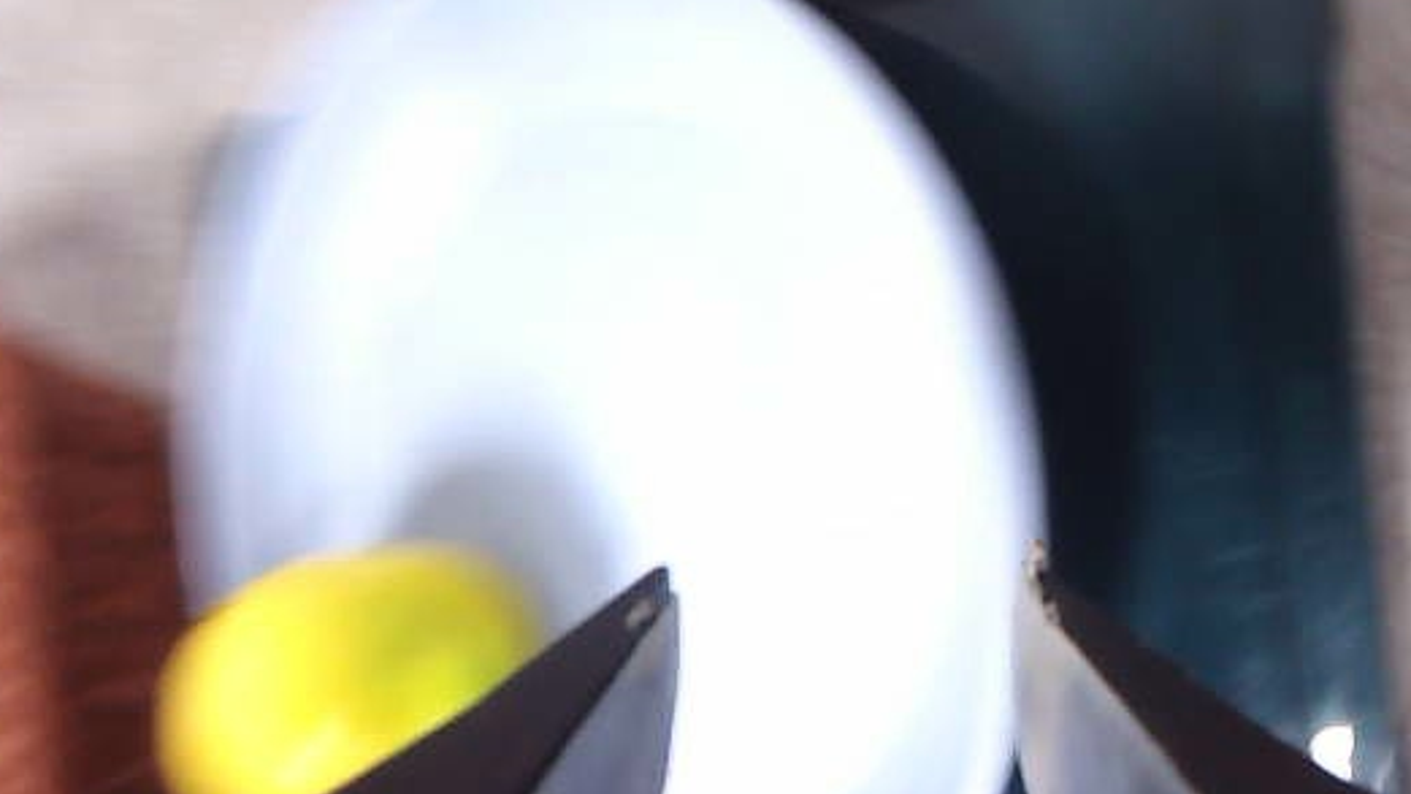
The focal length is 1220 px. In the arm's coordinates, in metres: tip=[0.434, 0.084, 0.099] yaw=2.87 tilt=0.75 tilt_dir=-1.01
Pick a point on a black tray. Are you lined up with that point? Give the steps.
Black tray: pixel (1106, 39)
Where the gripper would land if it went straight down: (1130, 606)
Offset right in the image ~ 0.003 m
Offset up in the image ~ 0.084 m
Image right, in the arm's axes = (cos(yaw), sin(yaw)) = (cos(2.87), sin(2.87)) = (-0.963, 0.268)
Image up, in the arm's axes = (-sin(yaw), cos(yaw)) = (-0.268, -0.963)
Move = offset right * image right + offset up * image up = 0.003 * (-0.963, 0.268) + 0.084 * (-0.268, -0.963) = (-0.025, -0.080) m
Target = tip + move = (0.434, 0.084) + (-0.025, -0.080) = (0.409, 0.004) m
Length of the move = sqrt((-0.025)**2 + (-0.080)**2) = 0.084 m
Lined up (within 0.02 m)? 0.084 >= 0.02, so no
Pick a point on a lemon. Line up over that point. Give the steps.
Lemon: pixel (342, 657)
Where the gripper would land if it went straight down: (1130, 606)
Offset right in the image ~ -0.119 m
Offset up in the image ~ -0.012 m
Image right, in the arm's axes = (cos(yaw), sin(yaw)) = (cos(2.87), sin(2.87)) = (-0.963, 0.268)
Image up, in the arm's axes = (-sin(yaw), cos(yaw)) = (-0.268, -0.963)
Move = offset right * image right + offset up * image up = -0.119 * (-0.963, 0.268) + (-0.012) * (-0.268, -0.963) = (0.118, -0.020) m
Target = tip + move = (0.434, 0.084) + (0.118, -0.020) = (0.552, 0.064) m
Length of the move = sqrt(0.118**2 + (-0.020)**2) = 0.120 m
Already lined up (within 0.02 m)? 0.120 >= 0.02, so no
